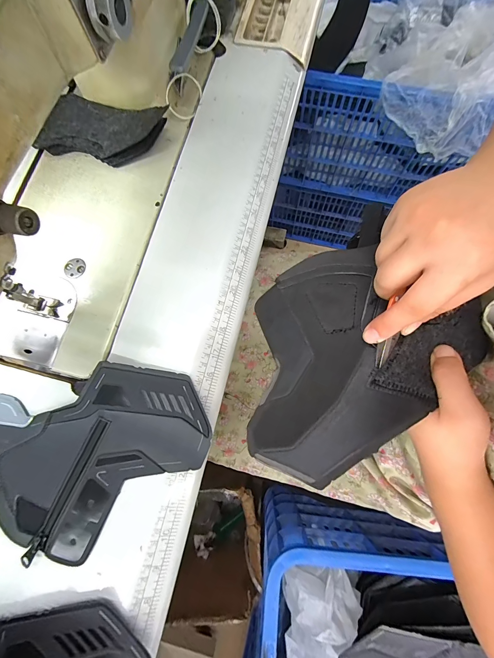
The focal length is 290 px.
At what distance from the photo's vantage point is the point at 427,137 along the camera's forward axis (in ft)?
1.84

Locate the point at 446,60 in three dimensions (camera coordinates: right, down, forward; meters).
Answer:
(0.398, -0.536, 0.575)

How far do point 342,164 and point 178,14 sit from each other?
0.52 meters

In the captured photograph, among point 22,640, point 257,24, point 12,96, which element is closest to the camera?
point 12,96

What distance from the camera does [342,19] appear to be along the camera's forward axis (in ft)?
2.34

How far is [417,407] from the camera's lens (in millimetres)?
210

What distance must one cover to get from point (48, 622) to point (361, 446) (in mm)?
305

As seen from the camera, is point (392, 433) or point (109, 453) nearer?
point (392, 433)

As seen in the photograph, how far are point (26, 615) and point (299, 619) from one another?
375mm

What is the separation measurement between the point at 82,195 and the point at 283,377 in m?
0.33

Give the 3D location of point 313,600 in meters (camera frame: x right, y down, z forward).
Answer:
(0.101, 0.412, 0.436)

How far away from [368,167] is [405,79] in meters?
0.20

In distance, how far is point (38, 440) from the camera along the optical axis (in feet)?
0.92

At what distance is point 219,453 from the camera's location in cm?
45.7

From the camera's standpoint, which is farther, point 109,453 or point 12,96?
point 109,453

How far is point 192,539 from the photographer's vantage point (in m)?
0.81

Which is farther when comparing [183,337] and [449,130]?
[449,130]

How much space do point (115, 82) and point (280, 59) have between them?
221 millimetres

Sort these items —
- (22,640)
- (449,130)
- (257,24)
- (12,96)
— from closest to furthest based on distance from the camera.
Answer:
(12,96) < (22,640) < (257,24) < (449,130)

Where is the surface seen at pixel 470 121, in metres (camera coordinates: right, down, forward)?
(0.409, -0.380, 0.526)

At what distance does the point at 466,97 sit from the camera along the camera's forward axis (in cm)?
50.4

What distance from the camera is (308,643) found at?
428mm

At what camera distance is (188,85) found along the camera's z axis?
1.249 ft
